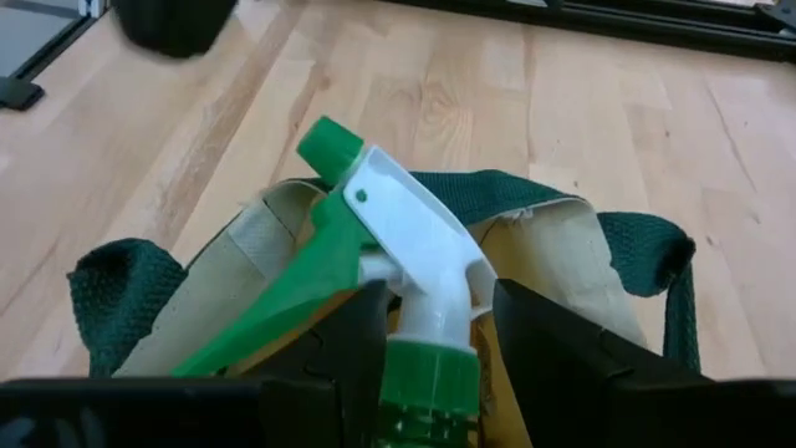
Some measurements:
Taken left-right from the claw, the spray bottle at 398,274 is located 1.1 centimeters left.
